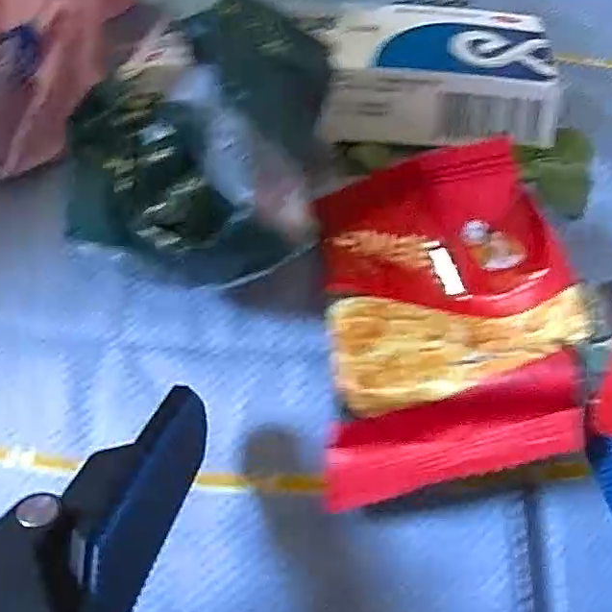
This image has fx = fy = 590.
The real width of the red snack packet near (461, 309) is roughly 0.055m.
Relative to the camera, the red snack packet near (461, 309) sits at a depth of 0.127m.
